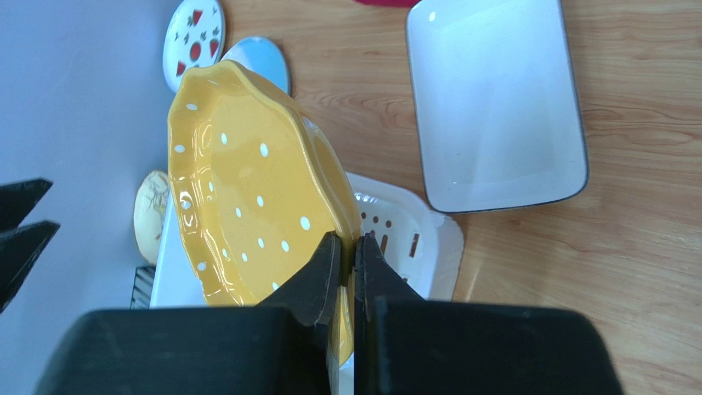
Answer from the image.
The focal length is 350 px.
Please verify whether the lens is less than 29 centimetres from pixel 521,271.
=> no
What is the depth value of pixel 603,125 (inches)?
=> 13.0 inches
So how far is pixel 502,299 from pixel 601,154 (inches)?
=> 6.8 inches
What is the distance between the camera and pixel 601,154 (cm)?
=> 33.0 centimetres
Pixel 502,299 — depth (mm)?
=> 374 millimetres
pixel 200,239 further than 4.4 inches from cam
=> yes
